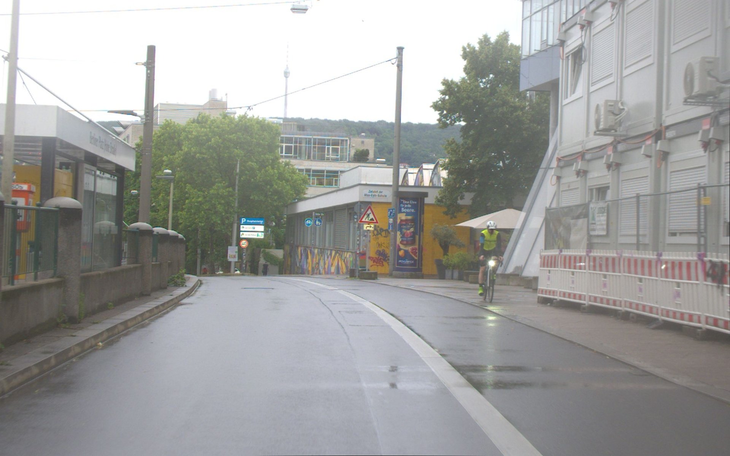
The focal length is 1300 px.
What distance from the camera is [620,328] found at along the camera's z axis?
18.6 metres

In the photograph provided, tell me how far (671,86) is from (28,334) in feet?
35.5

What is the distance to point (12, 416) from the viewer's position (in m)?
9.73

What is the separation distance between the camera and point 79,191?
65.6ft

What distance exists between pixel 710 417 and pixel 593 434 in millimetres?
1474

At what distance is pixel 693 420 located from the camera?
9.70 m

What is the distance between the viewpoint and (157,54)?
30.5 m

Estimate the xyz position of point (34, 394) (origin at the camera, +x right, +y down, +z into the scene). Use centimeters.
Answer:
(-287, 149, 1140)

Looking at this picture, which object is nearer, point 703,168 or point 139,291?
point 703,168

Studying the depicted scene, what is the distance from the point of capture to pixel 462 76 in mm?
61400

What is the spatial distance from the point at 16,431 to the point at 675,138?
12.7 m

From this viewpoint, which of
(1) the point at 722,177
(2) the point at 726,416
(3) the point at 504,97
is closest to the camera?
(2) the point at 726,416

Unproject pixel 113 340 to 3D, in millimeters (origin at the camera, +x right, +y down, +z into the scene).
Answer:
(-3005, 1406, 15707)

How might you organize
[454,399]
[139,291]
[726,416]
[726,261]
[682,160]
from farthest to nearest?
[139,291] > [682,160] > [726,261] > [454,399] > [726,416]

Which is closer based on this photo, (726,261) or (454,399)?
(454,399)

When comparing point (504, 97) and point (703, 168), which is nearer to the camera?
point (703, 168)

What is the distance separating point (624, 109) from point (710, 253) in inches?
209

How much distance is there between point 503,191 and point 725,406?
2009 inches

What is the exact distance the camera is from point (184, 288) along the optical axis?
28916mm

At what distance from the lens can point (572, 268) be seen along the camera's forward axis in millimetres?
25411

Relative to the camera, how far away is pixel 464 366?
1344cm

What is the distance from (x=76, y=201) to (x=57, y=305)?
1.56 metres

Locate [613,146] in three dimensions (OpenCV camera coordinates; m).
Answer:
(4.55, -1.40, 23.64)
